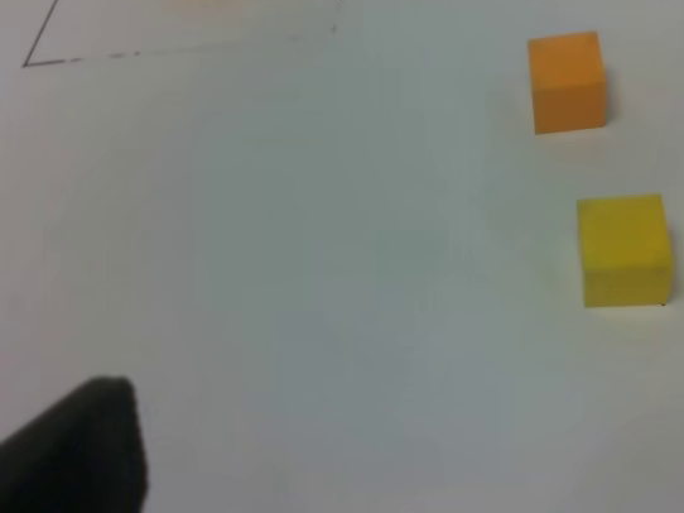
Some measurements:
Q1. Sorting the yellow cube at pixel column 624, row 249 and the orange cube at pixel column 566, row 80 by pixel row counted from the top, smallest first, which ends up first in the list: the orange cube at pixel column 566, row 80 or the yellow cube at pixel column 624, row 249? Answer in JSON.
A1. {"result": "the orange cube"}

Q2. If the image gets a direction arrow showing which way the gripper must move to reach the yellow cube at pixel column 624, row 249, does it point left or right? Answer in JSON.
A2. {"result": "right"}

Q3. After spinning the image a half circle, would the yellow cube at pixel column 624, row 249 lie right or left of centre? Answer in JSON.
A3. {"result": "left"}

